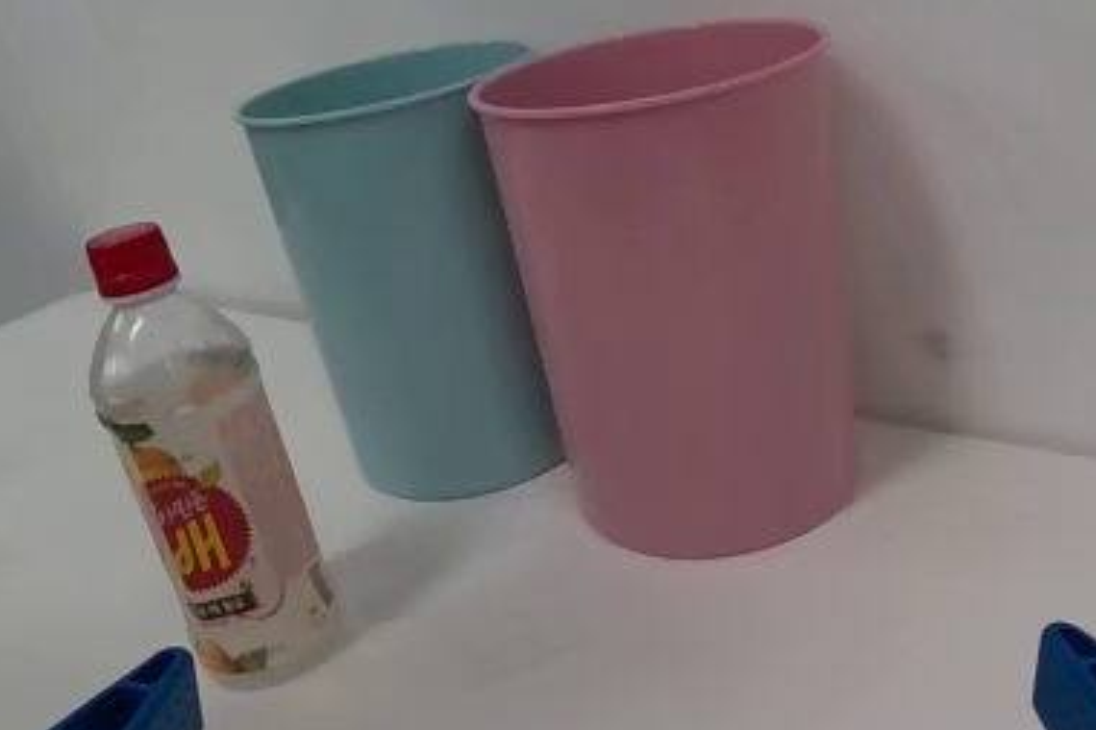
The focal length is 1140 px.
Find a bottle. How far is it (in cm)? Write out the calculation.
Position in the image: (188, 408)
Endpoints: (122, 229), (274, 677)
Size in pixels = √((274 − 122)² + (677 − 229)²) = 473 px
Actual size ≈ 20.7 cm
Distance from the camera = focal length × actual size ÷ size in pixels = 1140 × 20.7 ÷ 473 = 49.9 cm
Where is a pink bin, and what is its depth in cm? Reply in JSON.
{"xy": [679, 240], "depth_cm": 46.9}
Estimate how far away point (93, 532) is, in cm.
67.1
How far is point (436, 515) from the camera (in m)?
0.62
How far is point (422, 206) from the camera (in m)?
0.56
